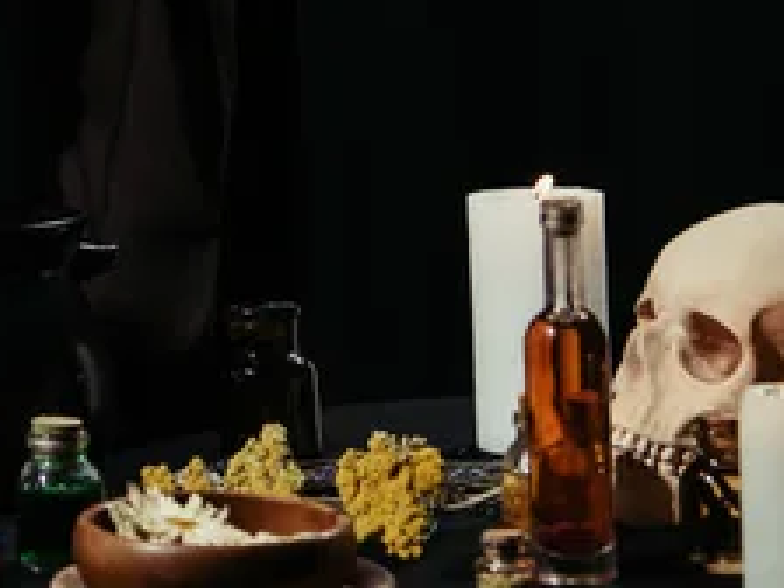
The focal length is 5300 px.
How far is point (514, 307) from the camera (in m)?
3.116
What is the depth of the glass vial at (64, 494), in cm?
277.0
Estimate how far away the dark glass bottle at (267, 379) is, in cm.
306.2
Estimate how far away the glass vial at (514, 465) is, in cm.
282.2
